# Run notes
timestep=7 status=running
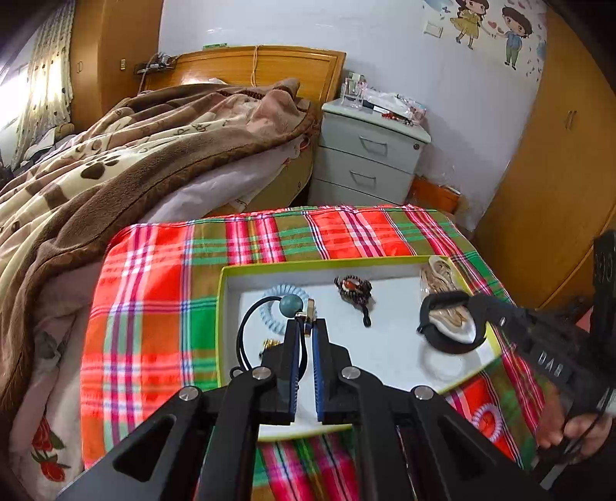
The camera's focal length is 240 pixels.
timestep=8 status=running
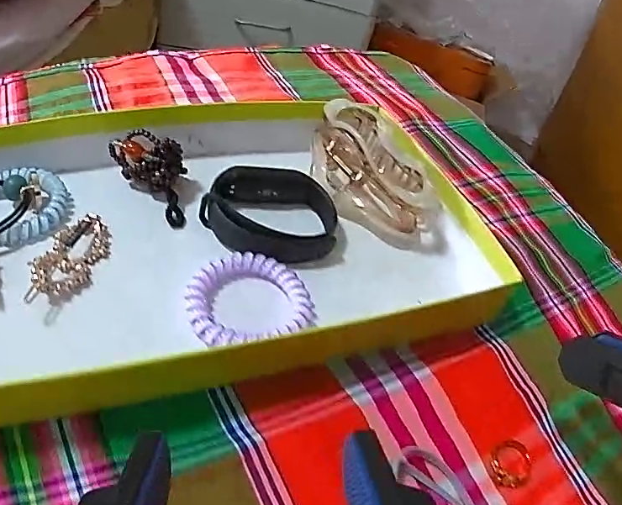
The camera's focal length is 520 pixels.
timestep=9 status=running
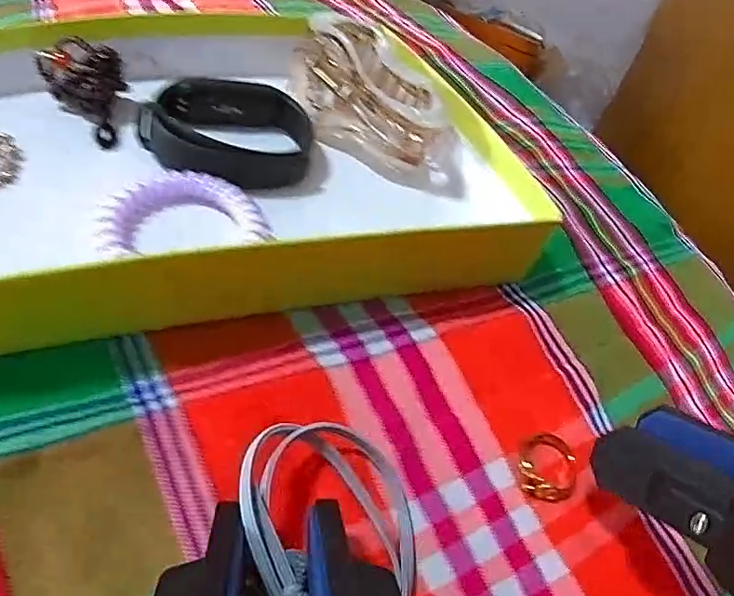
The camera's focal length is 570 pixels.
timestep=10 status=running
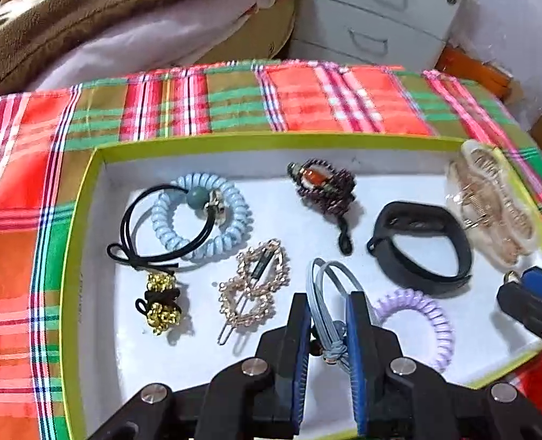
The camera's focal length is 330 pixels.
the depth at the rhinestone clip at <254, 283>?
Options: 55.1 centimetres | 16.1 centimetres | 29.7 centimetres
16.1 centimetres
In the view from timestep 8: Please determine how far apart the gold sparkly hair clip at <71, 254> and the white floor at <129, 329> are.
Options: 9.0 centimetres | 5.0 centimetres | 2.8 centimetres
5.0 centimetres
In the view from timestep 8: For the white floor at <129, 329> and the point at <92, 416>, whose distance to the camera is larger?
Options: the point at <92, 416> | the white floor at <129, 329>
the white floor at <129, 329>
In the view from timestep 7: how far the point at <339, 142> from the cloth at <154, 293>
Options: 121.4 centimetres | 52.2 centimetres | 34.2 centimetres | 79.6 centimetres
79.6 centimetres
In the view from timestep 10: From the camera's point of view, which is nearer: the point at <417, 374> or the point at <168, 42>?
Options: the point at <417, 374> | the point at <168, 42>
the point at <417, 374>
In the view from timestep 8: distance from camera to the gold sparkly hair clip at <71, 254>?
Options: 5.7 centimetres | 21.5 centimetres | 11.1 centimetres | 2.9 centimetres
21.5 centimetres
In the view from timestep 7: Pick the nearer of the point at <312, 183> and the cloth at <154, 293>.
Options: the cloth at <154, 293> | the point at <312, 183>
the cloth at <154, 293>
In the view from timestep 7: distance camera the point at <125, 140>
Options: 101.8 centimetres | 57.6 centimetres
57.6 centimetres
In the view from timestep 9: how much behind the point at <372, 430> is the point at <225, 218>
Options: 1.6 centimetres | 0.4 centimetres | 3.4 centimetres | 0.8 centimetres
3.4 centimetres
